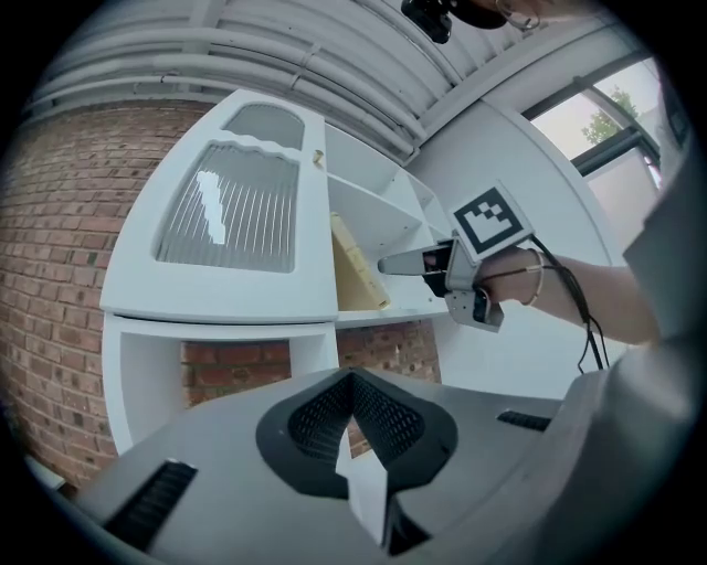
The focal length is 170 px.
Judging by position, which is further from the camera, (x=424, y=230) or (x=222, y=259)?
(x=424, y=230)

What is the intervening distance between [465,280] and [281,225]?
0.249 metres

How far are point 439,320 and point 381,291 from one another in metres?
0.605

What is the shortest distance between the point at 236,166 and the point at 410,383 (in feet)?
1.215

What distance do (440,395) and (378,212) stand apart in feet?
1.652

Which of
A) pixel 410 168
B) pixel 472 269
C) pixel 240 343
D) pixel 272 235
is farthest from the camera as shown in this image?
pixel 410 168

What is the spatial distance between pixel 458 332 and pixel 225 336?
85.4cm

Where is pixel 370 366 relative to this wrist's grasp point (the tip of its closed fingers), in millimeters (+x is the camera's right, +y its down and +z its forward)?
(56, 280, 507)

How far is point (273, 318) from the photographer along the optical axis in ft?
0.595

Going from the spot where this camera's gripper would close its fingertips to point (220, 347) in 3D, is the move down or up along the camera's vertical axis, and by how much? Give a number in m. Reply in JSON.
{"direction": "down", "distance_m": 0.118}

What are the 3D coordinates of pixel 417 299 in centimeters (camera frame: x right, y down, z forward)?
(22.2, 6.0, 56.8)

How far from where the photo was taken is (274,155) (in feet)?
0.855

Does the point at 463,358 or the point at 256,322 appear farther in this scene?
the point at 463,358

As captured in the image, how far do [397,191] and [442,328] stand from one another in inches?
27.16

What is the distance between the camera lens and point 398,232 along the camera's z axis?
60.8 centimetres

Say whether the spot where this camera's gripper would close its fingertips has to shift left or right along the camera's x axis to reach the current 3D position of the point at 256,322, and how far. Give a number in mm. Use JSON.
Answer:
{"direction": "left", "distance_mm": 121}

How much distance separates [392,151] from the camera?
1.142m

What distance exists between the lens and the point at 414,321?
87.0 centimetres

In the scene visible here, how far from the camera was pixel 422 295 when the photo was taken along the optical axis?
1.805 feet

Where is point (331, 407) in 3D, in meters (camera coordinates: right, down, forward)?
(-0.013, 0.070, 0.080)

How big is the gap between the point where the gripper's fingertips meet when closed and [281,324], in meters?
0.131

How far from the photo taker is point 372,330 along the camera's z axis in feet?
2.233

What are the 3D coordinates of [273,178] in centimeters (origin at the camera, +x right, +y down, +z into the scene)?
(-14.2, -18.4, 24.8)

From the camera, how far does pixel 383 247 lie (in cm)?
70.0

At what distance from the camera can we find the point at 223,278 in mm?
161

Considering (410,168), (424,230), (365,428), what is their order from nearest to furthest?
(365,428), (424,230), (410,168)

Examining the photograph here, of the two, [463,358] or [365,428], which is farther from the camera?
[463,358]
